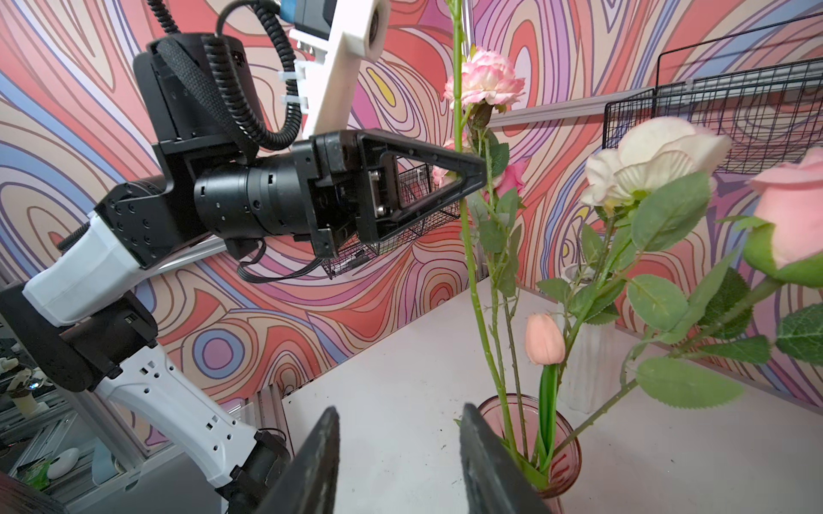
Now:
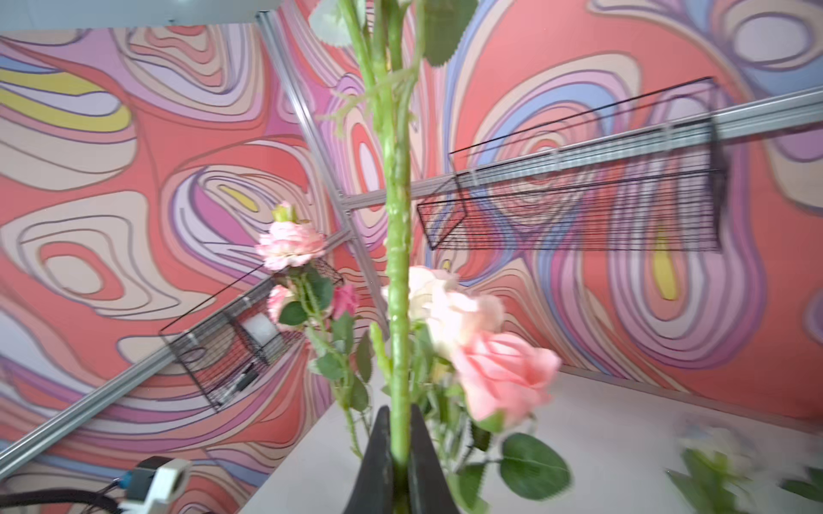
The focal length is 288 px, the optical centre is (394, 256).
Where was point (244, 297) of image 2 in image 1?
hidden
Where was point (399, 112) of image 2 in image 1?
moved
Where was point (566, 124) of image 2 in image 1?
out of view
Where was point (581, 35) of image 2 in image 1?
out of view
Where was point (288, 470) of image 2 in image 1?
[369, 358]
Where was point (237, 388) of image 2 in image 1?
[348, 265]
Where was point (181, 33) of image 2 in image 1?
out of view
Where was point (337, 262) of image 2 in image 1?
hidden
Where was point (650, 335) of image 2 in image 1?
out of view
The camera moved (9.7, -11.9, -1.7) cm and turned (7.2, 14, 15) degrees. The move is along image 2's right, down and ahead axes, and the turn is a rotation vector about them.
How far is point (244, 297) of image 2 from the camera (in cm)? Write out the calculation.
In image 1: hidden, so can't triangulate
Estimated depth ~ 70.1 cm
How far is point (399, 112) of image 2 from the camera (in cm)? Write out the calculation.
In image 1: it moved, so can't triangulate
Estimated depth ~ 7.4 cm
